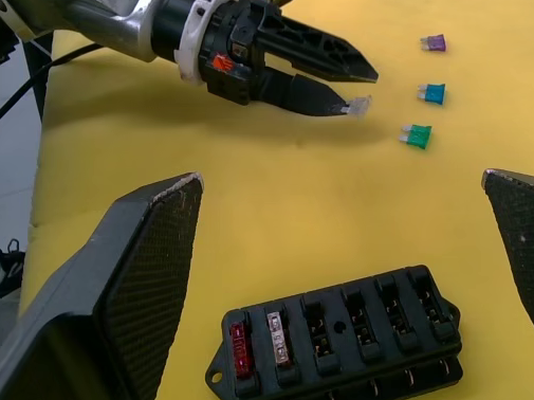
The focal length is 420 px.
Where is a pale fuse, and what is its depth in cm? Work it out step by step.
Location: (277, 338)
Edges: (273, 312), (283, 365)
Size in pixels = √((283 − 273)² + (365 − 312)²) = 54 px
True size ≈ 2.0 cm
Depth = focal length × true size ÷ size in pixels = 420 × 2.0 ÷ 54 = 15.6 cm
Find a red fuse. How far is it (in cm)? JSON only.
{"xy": [241, 348], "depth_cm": 15.6}
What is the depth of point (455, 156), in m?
0.256
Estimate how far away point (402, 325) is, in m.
0.164
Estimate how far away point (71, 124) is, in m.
0.288
